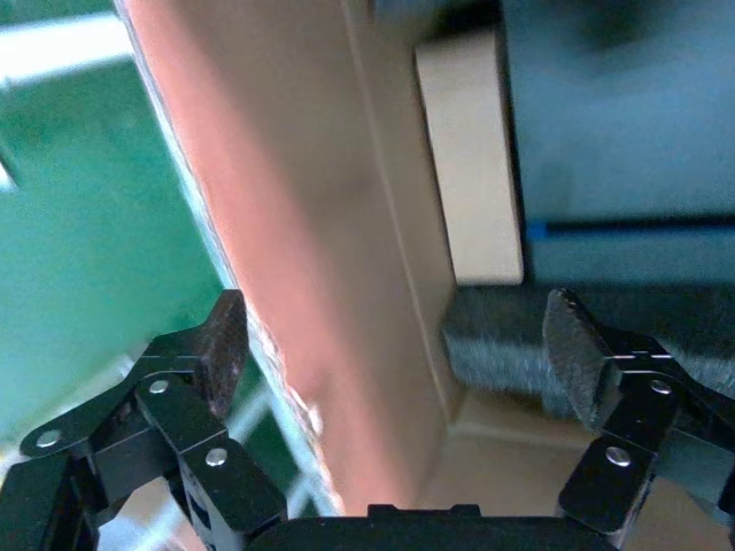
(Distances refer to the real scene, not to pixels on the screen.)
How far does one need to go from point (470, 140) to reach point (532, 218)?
0.08m

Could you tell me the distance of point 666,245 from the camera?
1.206 ft

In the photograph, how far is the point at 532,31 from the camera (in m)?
0.33

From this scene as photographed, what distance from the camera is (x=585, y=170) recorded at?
0.36 meters

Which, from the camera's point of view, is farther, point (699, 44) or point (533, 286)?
point (533, 286)

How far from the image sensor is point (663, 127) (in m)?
0.33

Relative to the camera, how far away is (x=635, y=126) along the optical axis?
33.9 cm

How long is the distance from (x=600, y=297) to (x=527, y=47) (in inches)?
7.50

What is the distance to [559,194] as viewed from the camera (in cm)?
38.1

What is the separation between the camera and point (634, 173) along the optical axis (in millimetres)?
353

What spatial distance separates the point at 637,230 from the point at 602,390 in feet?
0.98

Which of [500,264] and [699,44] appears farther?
[500,264]

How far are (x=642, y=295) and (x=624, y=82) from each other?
0.15 m

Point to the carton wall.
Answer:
[294, 230]

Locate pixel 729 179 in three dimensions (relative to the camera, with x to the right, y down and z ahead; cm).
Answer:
(23.9, -6.3, 33.3)

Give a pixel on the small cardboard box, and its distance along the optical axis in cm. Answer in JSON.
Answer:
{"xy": [471, 161], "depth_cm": 37.7}

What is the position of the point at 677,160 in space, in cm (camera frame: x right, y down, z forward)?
(20.8, -7.8, 33.9)

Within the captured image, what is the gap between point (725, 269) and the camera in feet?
1.16
